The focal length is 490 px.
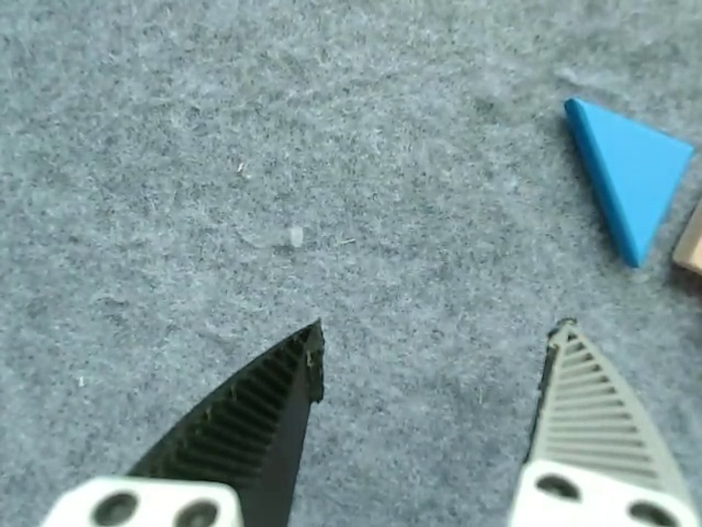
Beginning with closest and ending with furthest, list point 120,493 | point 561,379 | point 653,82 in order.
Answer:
point 120,493 < point 561,379 < point 653,82

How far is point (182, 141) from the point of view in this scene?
0.145 metres

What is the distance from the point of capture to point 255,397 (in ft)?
0.334

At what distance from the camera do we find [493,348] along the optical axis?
0.143 m

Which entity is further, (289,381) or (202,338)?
(202,338)

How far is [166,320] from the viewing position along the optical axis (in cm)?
15.0

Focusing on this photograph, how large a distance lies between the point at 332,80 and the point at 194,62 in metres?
0.040

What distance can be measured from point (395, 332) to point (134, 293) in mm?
79

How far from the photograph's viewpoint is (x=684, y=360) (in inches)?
5.50

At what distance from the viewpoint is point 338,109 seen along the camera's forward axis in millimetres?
141

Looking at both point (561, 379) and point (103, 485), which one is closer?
point (103, 485)

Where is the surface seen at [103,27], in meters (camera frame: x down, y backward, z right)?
(-0.069, -0.144, -0.072)

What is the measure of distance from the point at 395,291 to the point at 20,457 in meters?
0.131

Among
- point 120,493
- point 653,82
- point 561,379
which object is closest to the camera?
point 120,493

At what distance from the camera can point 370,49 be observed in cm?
13.9

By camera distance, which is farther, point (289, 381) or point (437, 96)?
point (437, 96)

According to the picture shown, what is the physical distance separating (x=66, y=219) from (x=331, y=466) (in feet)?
0.359

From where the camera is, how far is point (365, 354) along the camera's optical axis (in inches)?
5.76

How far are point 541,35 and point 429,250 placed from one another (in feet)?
0.215

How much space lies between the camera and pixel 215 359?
150 millimetres

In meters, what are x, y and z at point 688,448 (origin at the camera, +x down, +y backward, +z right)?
(0.053, -0.142, 0.097)

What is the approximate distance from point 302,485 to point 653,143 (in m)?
0.137

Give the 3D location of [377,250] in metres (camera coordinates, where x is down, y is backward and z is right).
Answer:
(-0.004, -0.143, 0.008)
